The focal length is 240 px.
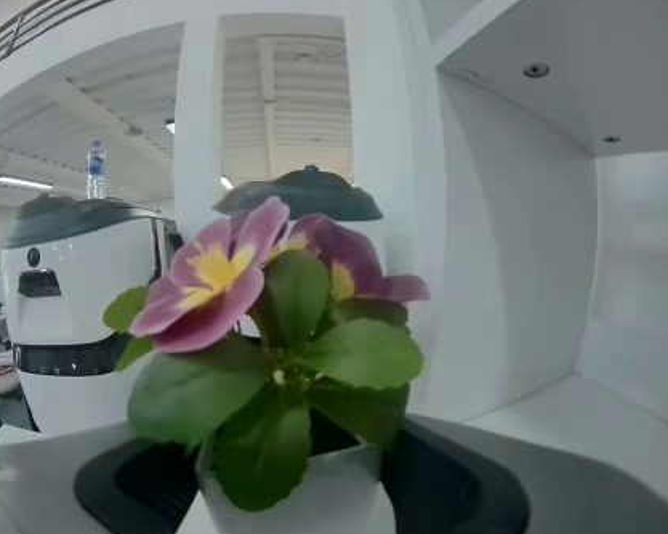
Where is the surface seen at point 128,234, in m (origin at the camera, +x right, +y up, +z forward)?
(-0.590, 0.111, 0.562)

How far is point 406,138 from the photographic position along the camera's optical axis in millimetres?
734

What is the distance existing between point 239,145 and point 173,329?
4.04 metres

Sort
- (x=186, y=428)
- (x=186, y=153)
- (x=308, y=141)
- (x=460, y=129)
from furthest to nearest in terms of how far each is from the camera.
(x=308, y=141), (x=186, y=153), (x=460, y=129), (x=186, y=428)

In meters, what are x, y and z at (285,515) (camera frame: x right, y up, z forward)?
(-0.012, -0.078, 0.053)

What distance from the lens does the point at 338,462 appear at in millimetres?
58

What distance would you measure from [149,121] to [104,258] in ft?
9.69

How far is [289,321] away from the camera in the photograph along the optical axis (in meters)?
0.06

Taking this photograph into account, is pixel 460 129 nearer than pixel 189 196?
Yes

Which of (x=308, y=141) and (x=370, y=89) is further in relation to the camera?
(x=308, y=141)

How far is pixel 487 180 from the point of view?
0.13 metres

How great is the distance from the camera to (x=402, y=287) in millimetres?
82

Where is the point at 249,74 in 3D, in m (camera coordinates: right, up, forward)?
(-0.711, 1.807, 1.884)

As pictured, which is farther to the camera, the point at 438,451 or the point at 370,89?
the point at 370,89

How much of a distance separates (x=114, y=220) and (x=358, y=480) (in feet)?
2.59

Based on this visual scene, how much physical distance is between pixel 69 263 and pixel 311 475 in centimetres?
75.7

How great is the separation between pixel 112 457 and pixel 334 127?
3779 millimetres

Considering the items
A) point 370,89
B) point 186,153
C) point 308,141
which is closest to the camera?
point 370,89

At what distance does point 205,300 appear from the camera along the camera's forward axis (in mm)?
63

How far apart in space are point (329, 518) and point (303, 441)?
4.3 centimetres

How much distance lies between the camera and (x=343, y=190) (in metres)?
0.63

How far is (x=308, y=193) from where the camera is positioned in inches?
22.99

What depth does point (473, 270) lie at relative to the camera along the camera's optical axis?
13.6cm
